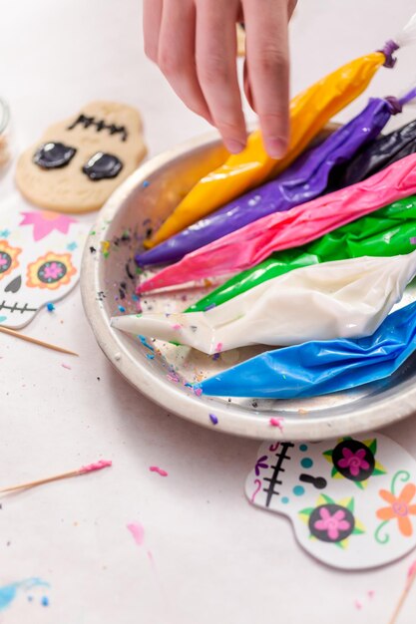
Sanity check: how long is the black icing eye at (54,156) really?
Approximately 28 millimetres
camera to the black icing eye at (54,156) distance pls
Approximately 649 millimetres
